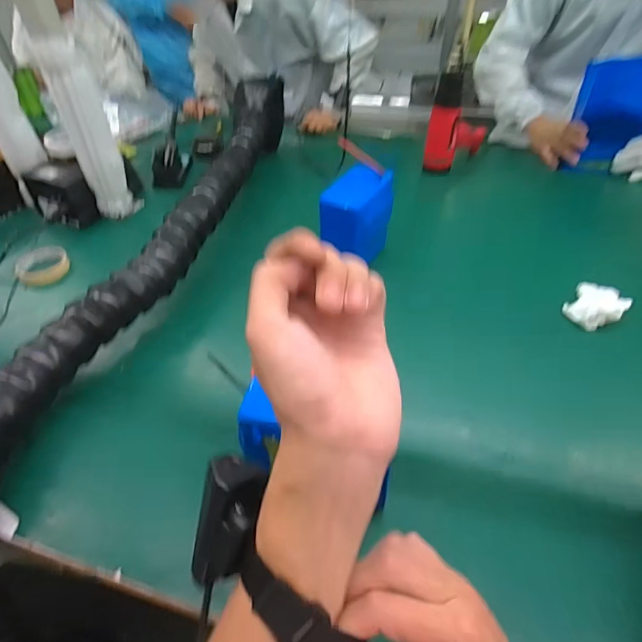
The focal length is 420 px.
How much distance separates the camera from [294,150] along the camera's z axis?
3.806 feet

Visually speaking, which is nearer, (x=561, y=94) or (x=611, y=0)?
(x=611, y=0)

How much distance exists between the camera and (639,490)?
0.465 metres

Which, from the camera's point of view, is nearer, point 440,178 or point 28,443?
point 28,443

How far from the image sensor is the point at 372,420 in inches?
8.40

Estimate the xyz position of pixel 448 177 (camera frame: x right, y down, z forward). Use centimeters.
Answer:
(33.1, -37.3, 108.3)

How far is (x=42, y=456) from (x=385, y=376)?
1.582 ft

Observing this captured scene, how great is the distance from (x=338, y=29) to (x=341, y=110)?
0.201 metres

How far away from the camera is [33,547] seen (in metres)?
0.439

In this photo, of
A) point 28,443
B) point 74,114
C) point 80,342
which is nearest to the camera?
point 28,443

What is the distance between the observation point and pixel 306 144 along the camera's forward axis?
1.202 meters

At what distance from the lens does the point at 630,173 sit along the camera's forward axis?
99.9 centimetres

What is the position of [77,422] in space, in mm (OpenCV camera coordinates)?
(-320, 134, 548)

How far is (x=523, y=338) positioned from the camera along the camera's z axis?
0.657 m

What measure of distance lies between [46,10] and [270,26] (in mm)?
647

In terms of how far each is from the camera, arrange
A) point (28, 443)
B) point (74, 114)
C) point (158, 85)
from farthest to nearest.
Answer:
point (158, 85)
point (74, 114)
point (28, 443)

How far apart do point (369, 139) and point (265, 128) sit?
33.7 centimetres

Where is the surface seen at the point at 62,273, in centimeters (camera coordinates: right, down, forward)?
(-48.3, -8.9, 78.1)

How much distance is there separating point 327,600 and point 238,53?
139.0 centimetres

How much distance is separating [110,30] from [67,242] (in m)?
1.100

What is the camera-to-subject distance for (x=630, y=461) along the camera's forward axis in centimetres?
49.1

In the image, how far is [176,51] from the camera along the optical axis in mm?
1770

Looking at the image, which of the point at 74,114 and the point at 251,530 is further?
the point at 74,114
